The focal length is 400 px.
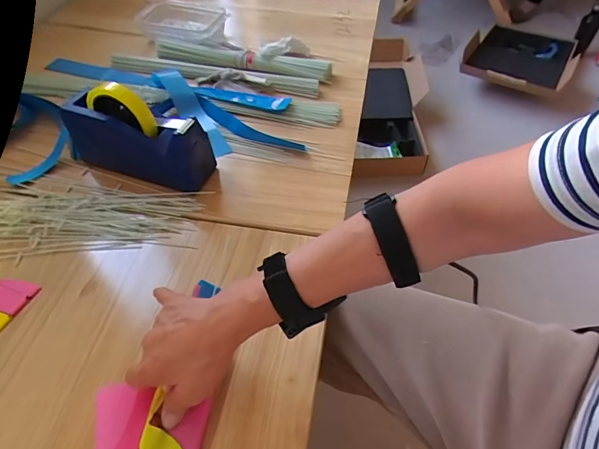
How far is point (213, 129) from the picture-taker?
0.652 metres

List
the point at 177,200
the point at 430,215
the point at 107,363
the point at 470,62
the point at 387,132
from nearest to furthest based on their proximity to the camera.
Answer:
the point at 430,215
the point at 107,363
the point at 177,200
the point at 387,132
the point at 470,62

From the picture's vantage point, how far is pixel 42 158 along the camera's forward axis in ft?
2.056

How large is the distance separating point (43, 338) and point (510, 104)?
1593 millimetres

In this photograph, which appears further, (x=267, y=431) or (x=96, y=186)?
(x=96, y=186)

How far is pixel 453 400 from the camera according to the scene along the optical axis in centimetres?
40.3

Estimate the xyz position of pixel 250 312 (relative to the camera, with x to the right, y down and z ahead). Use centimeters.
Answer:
(-3.9, 7.1, 32.1)

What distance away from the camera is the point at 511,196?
264 millimetres

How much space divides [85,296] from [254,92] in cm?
44.5

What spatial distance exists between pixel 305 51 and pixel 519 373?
679 millimetres

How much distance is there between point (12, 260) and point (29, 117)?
1.043 ft

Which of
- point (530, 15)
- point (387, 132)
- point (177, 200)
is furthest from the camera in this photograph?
point (530, 15)

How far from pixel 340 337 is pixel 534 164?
29.2cm

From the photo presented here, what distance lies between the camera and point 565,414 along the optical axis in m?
0.351

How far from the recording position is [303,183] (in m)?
0.585

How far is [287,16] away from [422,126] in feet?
2.224

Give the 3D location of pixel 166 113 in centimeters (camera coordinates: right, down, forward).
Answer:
(-23.3, -19.4, 69.4)

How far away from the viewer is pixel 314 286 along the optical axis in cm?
31.4

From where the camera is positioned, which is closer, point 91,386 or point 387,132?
point 91,386

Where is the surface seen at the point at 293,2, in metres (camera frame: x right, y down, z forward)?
(-0.014, -0.579, 1.039)

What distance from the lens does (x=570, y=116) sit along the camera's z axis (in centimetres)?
145.2

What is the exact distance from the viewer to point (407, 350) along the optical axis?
1.441ft

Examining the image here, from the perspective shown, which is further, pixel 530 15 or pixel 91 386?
pixel 530 15
